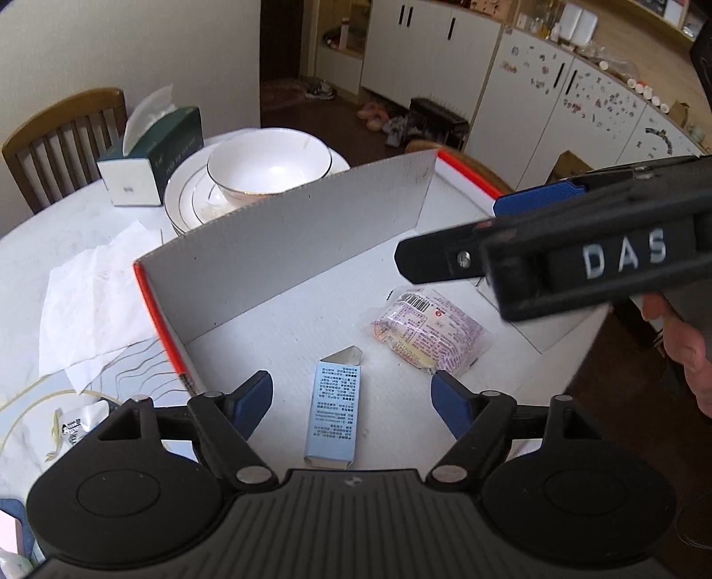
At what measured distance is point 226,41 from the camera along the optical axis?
2.616ft

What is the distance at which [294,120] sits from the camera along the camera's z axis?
6.717 feet

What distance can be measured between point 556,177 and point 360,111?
1.467 metres

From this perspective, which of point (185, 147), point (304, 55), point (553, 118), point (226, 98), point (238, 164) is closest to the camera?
point (238, 164)

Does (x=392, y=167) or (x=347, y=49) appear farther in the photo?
(x=347, y=49)

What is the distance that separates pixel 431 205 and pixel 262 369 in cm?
23.0

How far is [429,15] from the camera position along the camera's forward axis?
4.605 feet

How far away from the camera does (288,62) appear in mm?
2369

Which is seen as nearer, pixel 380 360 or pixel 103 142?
pixel 380 360

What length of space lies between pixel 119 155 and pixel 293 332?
0.298m

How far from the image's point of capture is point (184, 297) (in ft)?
0.719

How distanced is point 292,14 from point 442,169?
2867 mm

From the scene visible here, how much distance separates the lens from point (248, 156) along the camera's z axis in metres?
0.301

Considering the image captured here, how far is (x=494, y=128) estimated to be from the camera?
154.8 centimetres

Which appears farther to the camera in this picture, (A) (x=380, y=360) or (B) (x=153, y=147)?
(B) (x=153, y=147)

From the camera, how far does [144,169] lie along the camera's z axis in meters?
0.305

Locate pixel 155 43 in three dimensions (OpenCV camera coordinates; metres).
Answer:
(-0.591, -0.763, 0.651)

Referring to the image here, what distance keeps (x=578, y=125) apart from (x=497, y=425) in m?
1.726

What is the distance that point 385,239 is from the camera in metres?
0.351

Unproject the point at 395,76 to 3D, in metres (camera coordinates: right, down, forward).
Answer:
(0.294, -1.466, 1.860)

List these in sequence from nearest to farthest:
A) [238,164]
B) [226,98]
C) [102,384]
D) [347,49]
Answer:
[102,384], [238,164], [226,98], [347,49]

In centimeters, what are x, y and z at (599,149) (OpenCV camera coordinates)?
(116.7, -69.2, 113.2)

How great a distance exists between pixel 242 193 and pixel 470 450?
9.62 inches
